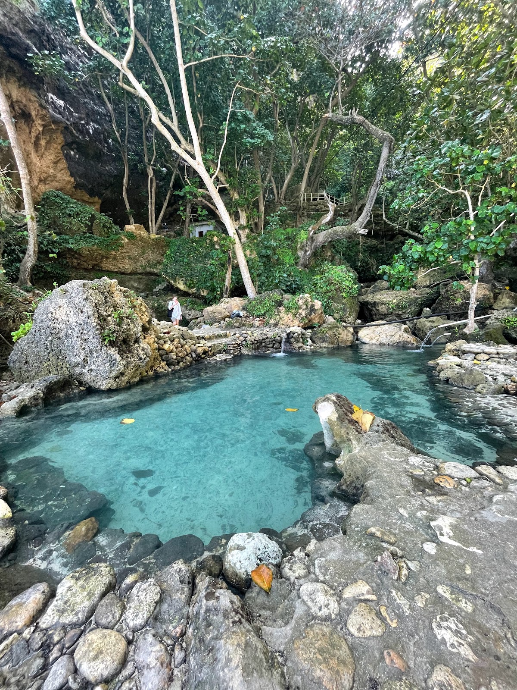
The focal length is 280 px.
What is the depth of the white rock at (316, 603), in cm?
146.1
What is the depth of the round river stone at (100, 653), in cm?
131.5
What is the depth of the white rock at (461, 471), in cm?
237.3
